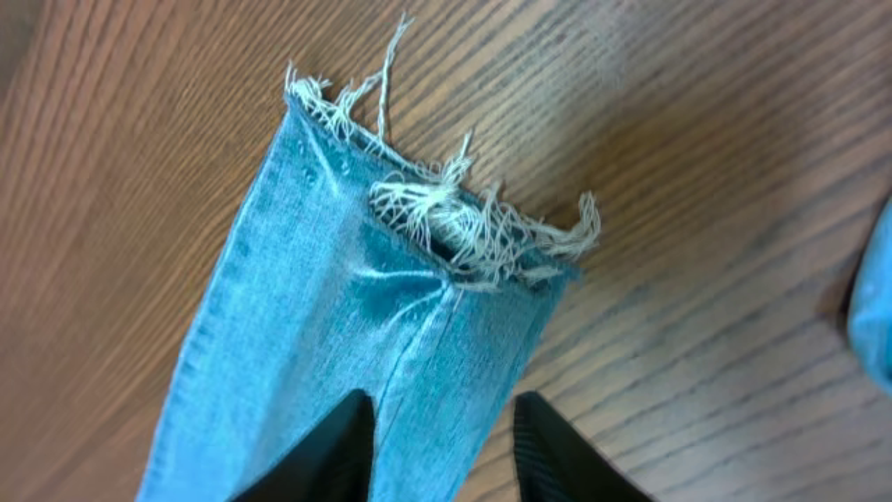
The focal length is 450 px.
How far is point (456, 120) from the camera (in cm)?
15.8
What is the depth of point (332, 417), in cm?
7.9
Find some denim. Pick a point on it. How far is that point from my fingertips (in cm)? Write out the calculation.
Where the fingertips would meet: pixel (441, 415), depth ≈ 9.5 cm
Denim: pixel (339, 313), depth ≈ 19.8 cm
Ahead = object depth - fingertip depth = 19.8 - 9.5 = 10.3 cm
Right of the fingertips ≈ -4.5 cm
Down from the fingertips ≈ -0.7 cm
Distance = √(ahead² + right² + down²) = √(10.3² + (-4.5)² + (-0.7)²) = 11.3 cm
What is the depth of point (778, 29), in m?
0.120
